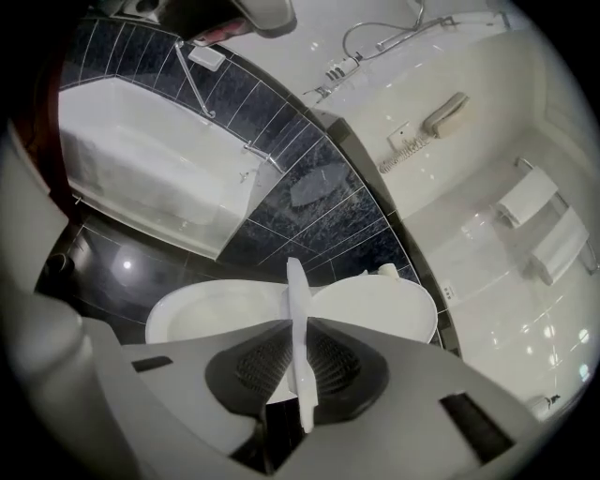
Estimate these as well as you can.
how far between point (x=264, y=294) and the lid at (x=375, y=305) 37.4 cm
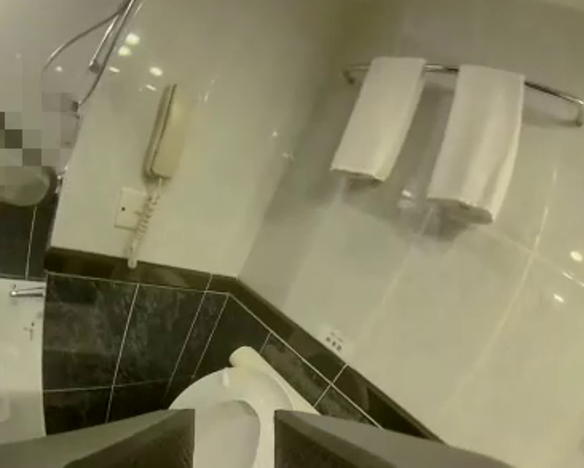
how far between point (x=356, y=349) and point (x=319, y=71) 85.1 cm
